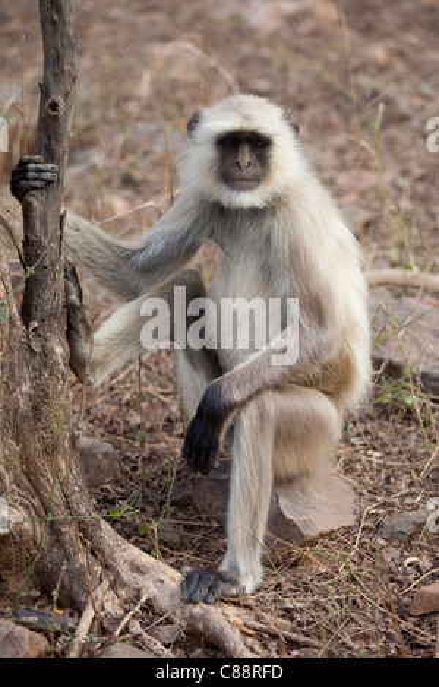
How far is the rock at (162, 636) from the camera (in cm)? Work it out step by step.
Opposite edges: (146, 632), (179, 632)
Real span ≈ 12.0 cm
Span in pixels = 179 - 146 = 33 px
Focal length ≈ 850 px
Depth = focal length * real span / span in pixels = 850 * 12.0 / 33 = 309.1 cm
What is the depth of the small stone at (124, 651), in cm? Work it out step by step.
Opposite edges: (95, 656), (153, 656)
Real span ≈ 19.1 cm
Span in pixels = 153 - 95 = 58 px
Depth = focal length * real span / span in pixels = 850 * 19.1 / 58 = 279.9 cm
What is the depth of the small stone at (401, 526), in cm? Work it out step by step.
Opposite edges: (385, 539), (425, 509)
Real span ≈ 22.3 cm
Span in pixels = sqrt((425 - 385)^2 + (539 - 509)^2) = 50 px
Depth = focal length * real span / span in pixels = 850 * 22.3 / 50 = 379.1 cm
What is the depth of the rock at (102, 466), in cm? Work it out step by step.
Opposite edges: (91, 437), (91, 489)
Real span ≈ 25.3 cm
Span in pixels = 489 - 437 = 52 px
Depth = focal length * real span / span in pixels = 850 * 25.3 / 52 = 413.6 cm
